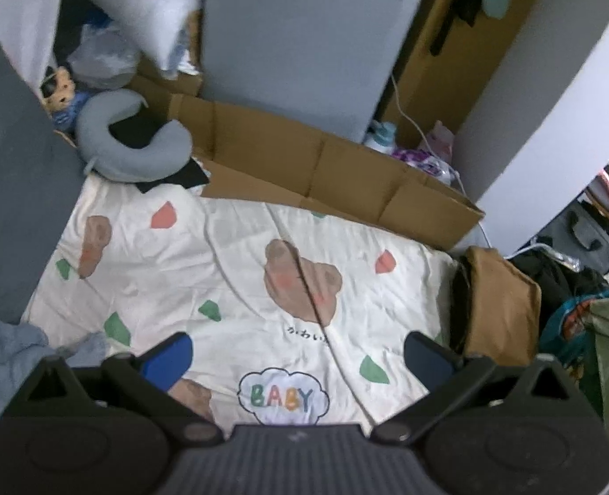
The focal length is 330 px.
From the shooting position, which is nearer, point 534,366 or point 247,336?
point 534,366

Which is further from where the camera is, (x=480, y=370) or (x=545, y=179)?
(x=545, y=179)

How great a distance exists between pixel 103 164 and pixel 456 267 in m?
0.955

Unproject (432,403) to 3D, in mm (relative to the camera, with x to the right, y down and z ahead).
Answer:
(31, 38, 69)

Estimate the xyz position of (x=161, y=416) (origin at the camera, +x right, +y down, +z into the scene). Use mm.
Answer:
(-33, 38, 62)

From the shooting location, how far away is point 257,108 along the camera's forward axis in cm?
78.0

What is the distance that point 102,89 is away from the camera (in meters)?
0.637

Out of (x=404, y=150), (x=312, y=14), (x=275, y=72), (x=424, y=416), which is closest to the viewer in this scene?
(x=424, y=416)

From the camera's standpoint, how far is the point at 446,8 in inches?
25.05

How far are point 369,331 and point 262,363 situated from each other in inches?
10.04

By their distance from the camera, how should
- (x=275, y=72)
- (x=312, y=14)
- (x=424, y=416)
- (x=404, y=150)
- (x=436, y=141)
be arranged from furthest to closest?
1. (x=436, y=141)
2. (x=404, y=150)
3. (x=275, y=72)
4. (x=312, y=14)
5. (x=424, y=416)

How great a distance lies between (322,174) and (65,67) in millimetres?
737

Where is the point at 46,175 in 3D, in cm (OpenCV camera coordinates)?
(-54.8, -15.9, 52.5)

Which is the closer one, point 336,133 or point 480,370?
point 480,370

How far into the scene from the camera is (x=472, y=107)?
867mm

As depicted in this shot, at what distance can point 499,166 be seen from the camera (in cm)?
67.1

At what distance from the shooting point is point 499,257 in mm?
767

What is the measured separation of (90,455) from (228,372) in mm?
608

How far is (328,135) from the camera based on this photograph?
745 mm

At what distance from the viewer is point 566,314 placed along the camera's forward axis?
0.643 metres

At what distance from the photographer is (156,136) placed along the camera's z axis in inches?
28.38

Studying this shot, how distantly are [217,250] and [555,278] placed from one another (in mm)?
1010

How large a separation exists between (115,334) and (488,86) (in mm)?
1159
